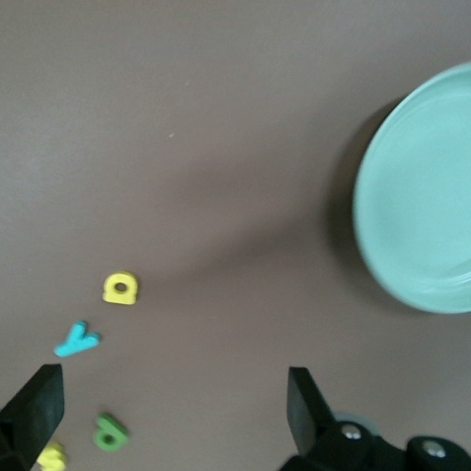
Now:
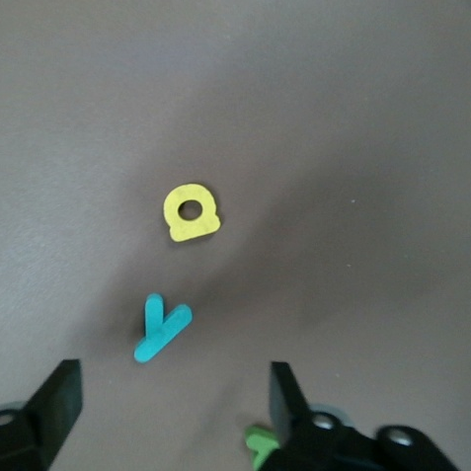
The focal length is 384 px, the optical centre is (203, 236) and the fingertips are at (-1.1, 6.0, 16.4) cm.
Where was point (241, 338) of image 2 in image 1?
[122, 364]
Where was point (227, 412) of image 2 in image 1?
[94, 400]
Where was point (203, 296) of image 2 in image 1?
[110, 334]
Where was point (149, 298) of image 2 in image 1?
[77, 324]
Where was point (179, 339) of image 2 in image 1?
[85, 352]
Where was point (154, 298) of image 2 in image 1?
[80, 325]
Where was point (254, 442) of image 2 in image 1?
[101, 422]
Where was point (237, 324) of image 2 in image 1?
[123, 356]
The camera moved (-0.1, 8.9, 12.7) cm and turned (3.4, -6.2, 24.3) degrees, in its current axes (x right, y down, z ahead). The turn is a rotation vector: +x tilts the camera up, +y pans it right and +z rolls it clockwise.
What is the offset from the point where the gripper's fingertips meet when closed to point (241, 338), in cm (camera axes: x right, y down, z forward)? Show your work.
Match in image 1: (122, 364)
Lens distortion: small
Without the rotation = (122, 364) rotated by (-3.4, 6.2, -24.3) degrees = (227, 402)
Parallax in y = 402 - 338 = 64 px
Pixels from centre = 402 - 236 = 166 px
Depth = (focal length * move down - pixels from centre * move ahead) / parallax = (384 * 8.9 - 166 * 12.7) / 64 = (3417.6 - 2108.2) / 64 = 1309.4 / 64 = 20.5 cm
Right of the camera = (x - centre x) * depth / focal length = (241 - 203) * 20.5 / 384 = 2.0 cm
Down from the camera = (y - centre y) * depth / focal length = (338 - 236) * 20.5 / 384 = 5.4 cm
From the fingertips = (right, down, depth) - fingertips = (2.0, 5.4, 20.5) - (-1.1, 6.0, 16.4) = (3.1, -0.6, 4.1) cm
Between the fingers? no
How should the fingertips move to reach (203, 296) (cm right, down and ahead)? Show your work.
Match in image 1: (110, 334)
Lens distortion: small
Without the rotation = (110, 334) rotated by (-3.4, 6.2, -24.3) degrees = (204, 378)
Parallax in y = 378 - 296 = 82 px
Pixels from centre = 378 - 236 = 142 px
Depth = (focal length * move down - pixels from centre * move ahead) / parallax = (384 * 8.9 - 142 * 12.7) / 82 = (3417.6 - 1803.4) / 82 = 1614.2 / 82 = 19.7 cm
Right of the camera = (x - centre x) * depth / focal length = (203 - 203) * 19.7 / 384 = 0.0 cm
Down from the camera = (y - centre y) * depth / focal length = (296 - 236) * 19.7 / 384 = 3.1 cm
From the fingertips = (right, down, depth) - fingertips = (0.0, 3.1, 19.7) - (-1.1, 6.0, 16.4) = (1.1, -2.9, 3.3) cm
Between the fingers? no
